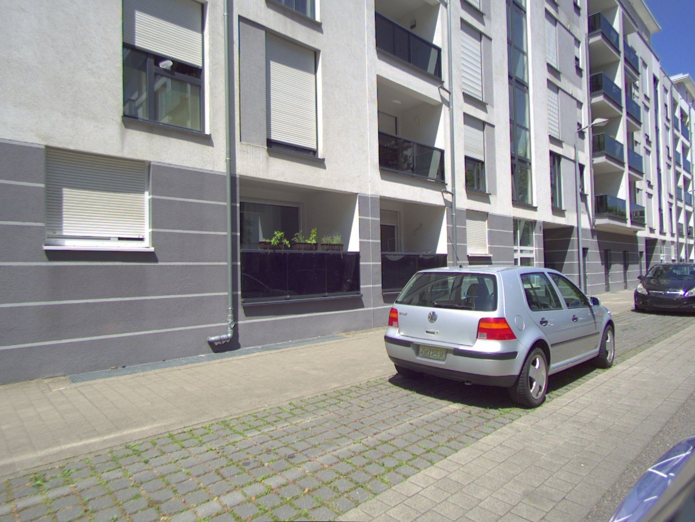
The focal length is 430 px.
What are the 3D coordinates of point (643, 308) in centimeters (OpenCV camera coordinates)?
(894, 138, 1382)

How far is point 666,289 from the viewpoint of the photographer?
13048 millimetres

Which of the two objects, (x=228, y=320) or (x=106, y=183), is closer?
(x=106, y=183)

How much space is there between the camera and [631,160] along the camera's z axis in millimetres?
23772

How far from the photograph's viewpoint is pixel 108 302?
5.95 meters

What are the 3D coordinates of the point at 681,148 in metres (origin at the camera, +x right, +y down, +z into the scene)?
(27.53, -8.97, 37.82)

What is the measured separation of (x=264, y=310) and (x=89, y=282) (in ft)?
9.76

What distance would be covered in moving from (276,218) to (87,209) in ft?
20.4

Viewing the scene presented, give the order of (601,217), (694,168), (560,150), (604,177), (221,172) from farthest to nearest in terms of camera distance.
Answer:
(694,168) → (604,177) → (601,217) → (560,150) → (221,172)

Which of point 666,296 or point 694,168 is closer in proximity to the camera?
point 666,296

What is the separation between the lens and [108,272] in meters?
5.98

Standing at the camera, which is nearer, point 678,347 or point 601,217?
point 678,347

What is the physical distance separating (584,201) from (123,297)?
20.1 metres

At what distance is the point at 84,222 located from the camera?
5.91 meters

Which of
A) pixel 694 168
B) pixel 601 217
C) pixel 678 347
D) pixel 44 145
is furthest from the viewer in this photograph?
pixel 694 168

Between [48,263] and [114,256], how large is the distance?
834 millimetres

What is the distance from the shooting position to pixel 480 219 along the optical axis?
45.4 ft

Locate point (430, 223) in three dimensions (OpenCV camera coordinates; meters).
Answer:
(2.38, -1.06, 12.81)

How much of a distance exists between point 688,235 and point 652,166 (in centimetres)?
1118

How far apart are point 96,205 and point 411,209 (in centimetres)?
915

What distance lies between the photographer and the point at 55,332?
18.0ft

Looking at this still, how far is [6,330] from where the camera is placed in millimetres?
5110

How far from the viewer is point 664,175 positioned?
3279cm
